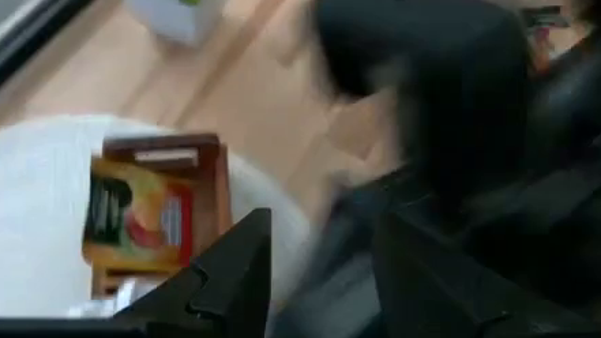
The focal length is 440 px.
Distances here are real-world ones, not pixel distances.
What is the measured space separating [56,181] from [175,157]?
0.10 meters

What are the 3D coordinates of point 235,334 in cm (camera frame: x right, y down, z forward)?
(-0.9, 2.3, 6.2)

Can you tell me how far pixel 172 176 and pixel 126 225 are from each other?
0.05 metres

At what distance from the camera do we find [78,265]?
296 mm

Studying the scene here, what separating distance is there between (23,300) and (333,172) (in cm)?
23.1

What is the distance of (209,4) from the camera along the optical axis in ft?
1.12

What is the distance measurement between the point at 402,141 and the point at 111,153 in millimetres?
214

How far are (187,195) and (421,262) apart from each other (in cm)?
23.8

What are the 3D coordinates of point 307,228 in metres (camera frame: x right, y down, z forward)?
(0.005, 0.043, 0.324)

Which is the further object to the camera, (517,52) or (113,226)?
(113,226)

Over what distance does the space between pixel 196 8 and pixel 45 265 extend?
0.21m

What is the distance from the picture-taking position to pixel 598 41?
0.16 metres

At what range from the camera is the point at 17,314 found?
0.28 m

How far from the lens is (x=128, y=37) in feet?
1.25

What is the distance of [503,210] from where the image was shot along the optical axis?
0.12 m

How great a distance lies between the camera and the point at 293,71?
0.39m

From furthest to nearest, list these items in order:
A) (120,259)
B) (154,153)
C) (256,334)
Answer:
(154,153) > (120,259) > (256,334)

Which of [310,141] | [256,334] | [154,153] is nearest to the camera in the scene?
[256,334]

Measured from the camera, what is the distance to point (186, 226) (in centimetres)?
28.9

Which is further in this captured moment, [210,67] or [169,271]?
[210,67]

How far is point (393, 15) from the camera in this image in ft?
0.31

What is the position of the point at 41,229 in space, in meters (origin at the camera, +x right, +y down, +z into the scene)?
(-0.180, 0.042, 0.302)
